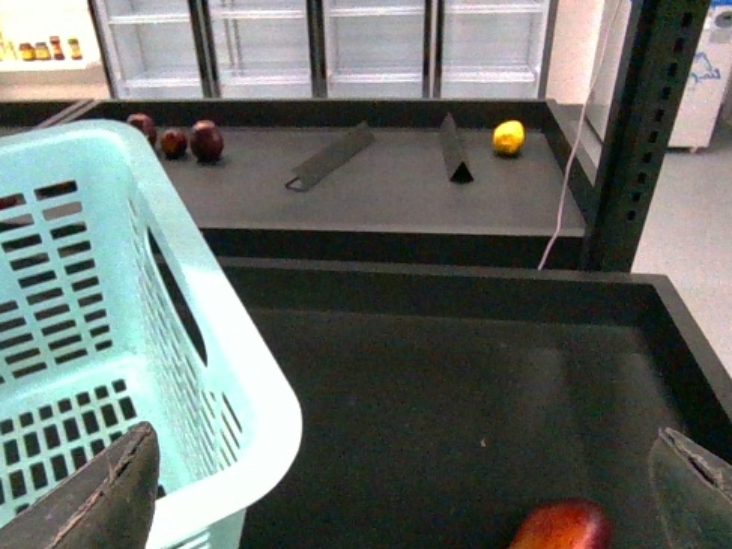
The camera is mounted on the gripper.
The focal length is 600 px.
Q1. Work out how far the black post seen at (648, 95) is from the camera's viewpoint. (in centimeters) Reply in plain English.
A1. It's about 67.8 centimeters away.

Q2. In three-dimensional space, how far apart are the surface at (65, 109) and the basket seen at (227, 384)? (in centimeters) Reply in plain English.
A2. Roughly 160.3 centimeters in a straight line.

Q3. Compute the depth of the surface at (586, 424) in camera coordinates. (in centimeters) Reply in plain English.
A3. Depth: 65.1 centimeters.

